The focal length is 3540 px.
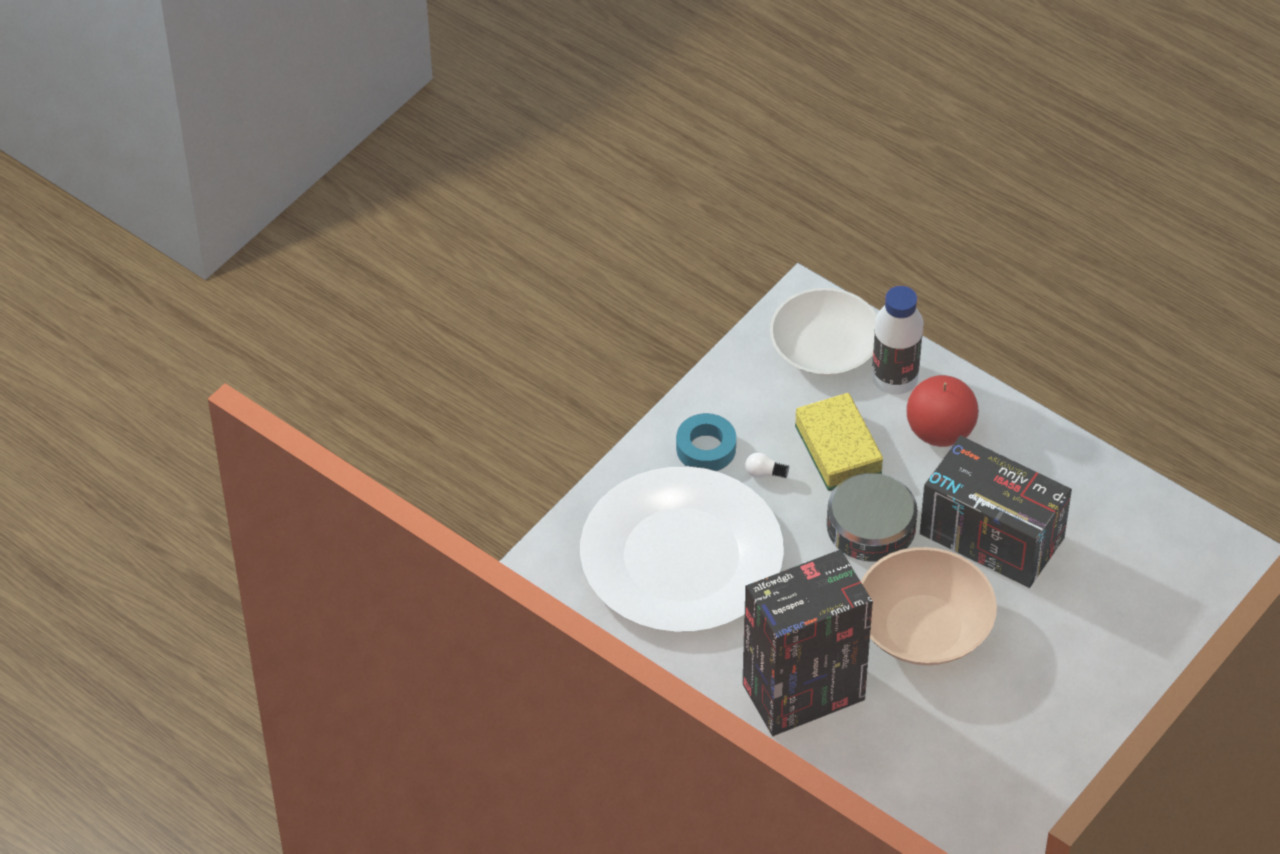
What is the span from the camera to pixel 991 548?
330.4cm

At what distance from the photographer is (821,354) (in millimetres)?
3486

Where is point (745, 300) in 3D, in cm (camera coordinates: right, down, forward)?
(14.0, -16.8, 469.1)

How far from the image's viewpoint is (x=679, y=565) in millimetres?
3330

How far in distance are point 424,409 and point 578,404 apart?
199 mm

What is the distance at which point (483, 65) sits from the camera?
16.266ft

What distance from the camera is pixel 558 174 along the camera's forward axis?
4.831 metres

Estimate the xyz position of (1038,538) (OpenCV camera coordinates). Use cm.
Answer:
(36.7, 10.3, 325.8)

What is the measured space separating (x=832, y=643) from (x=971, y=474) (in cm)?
25.8

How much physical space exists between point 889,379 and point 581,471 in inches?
44.30

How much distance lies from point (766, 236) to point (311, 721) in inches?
72.50

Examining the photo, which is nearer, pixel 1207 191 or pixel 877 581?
pixel 877 581

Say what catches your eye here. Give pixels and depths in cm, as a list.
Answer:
- bowl (824, 330): 350.5 cm
- can (871, 516): 332.5 cm

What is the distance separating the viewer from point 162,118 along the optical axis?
4.495 m

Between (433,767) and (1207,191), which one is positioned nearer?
(433,767)

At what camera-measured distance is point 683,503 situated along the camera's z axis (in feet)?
11.064

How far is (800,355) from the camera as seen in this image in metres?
3.485
